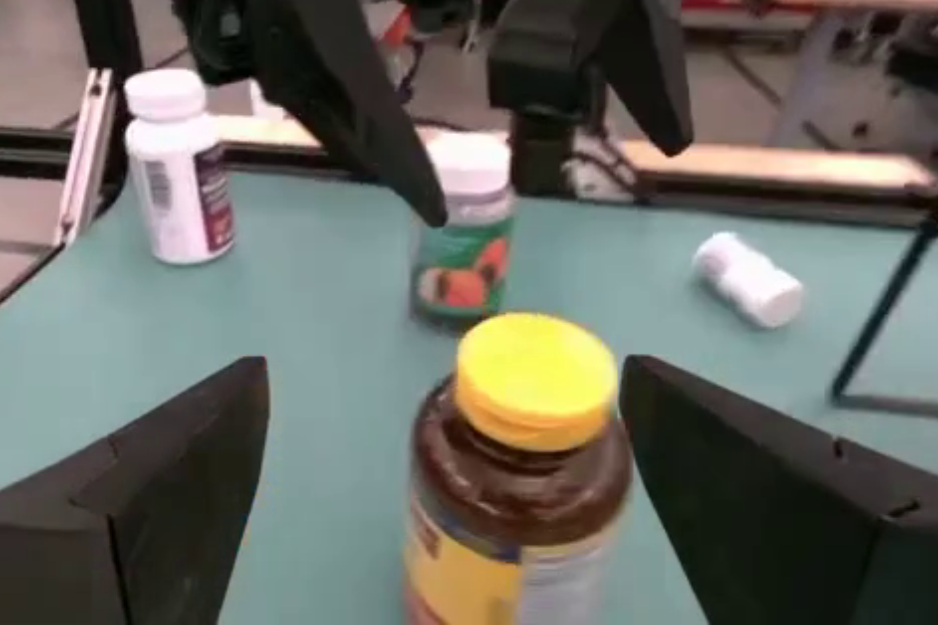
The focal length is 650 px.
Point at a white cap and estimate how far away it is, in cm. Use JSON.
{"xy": [164, 90], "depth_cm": 42.2}
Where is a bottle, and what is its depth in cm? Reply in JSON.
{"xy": [172, 138], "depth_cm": 42.7}
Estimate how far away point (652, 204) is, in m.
0.54
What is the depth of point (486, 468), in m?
0.19
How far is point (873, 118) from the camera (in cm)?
290.1
